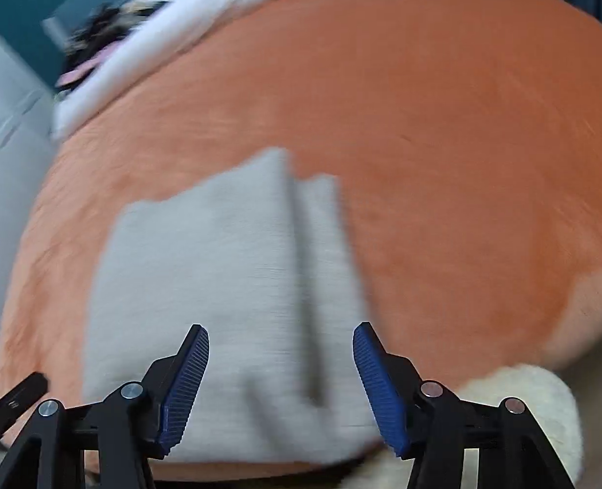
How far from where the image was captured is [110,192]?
477 mm

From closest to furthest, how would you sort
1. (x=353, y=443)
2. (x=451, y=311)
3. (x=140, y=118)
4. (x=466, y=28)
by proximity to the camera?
(x=353, y=443) < (x=451, y=311) < (x=466, y=28) < (x=140, y=118)

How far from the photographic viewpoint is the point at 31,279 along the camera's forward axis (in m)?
0.473

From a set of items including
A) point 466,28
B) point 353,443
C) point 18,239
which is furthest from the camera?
point 18,239

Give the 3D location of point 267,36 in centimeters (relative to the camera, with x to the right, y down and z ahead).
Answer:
(-6.9, -49.4, 59.4)

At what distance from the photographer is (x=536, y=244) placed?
0.195 metres

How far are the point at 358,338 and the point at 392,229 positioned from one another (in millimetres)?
157

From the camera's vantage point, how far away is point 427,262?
224mm

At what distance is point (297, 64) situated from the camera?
0.457 meters

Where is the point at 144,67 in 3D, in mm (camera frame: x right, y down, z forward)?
(-513, -609, 798)

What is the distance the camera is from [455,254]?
218mm

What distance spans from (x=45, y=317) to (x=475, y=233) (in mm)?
626

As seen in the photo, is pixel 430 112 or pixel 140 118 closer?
pixel 430 112

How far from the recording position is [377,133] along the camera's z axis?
308 millimetres

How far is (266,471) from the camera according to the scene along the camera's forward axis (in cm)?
18.6

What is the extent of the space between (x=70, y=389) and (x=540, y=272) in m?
0.534

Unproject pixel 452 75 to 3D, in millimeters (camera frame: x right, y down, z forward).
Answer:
(204, -224, 320)

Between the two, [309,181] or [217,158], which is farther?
[217,158]

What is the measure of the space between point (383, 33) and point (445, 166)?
350mm

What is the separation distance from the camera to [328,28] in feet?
1.671

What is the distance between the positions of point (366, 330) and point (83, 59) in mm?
1523

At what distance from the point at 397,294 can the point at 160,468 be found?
0.853ft

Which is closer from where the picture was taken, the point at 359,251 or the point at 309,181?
the point at 359,251
